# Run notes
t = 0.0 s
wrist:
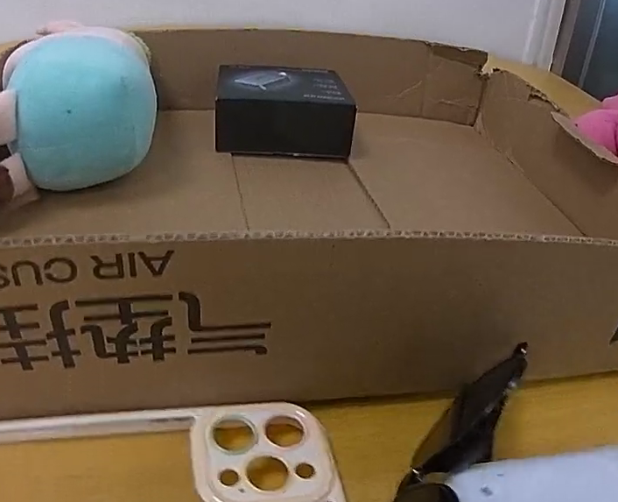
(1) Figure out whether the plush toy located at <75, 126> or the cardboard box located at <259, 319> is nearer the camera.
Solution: the cardboard box
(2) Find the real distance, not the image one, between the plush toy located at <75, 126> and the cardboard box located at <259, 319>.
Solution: about 17.7 cm
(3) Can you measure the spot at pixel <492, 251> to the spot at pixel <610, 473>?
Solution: about 9.8 cm
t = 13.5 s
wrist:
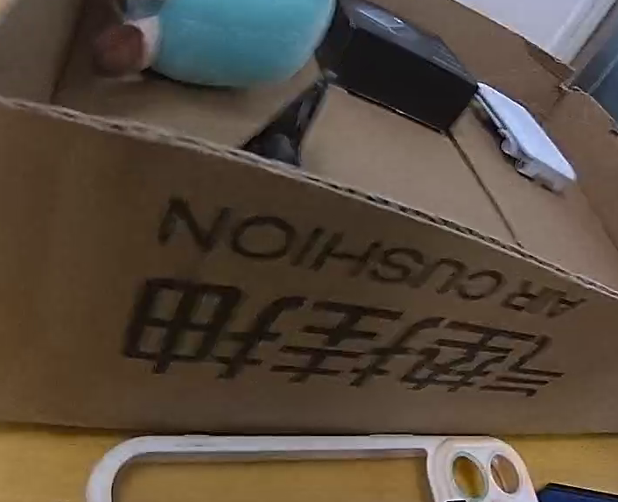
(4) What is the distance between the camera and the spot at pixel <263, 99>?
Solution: about 27.1 cm
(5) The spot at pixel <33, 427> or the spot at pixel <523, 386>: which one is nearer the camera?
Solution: the spot at pixel <33, 427>
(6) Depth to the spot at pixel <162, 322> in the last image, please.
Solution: about 9.6 cm
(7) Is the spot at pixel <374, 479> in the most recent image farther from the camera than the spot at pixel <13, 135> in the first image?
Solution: no
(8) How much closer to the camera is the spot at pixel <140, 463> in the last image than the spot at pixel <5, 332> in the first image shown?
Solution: 3.0 cm
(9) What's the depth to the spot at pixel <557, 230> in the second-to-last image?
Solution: about 37.7 cm
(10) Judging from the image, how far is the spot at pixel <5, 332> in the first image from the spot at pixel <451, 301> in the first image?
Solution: about 15.4 cm
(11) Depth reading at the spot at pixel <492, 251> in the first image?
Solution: about 17.9 cm
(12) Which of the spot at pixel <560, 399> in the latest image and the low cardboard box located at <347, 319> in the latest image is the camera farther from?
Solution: the spot at pixel <560, 399> in the latest image
